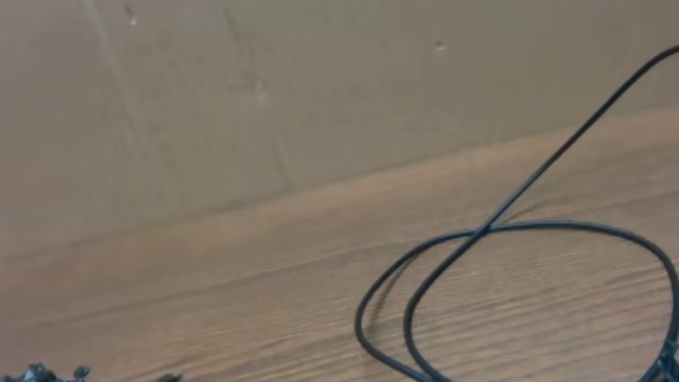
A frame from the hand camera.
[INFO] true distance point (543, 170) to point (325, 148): 24 cm
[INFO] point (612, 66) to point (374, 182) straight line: 27 cm
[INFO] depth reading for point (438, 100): 61 cm
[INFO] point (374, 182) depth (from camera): 62 cm
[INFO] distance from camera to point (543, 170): 51 cm
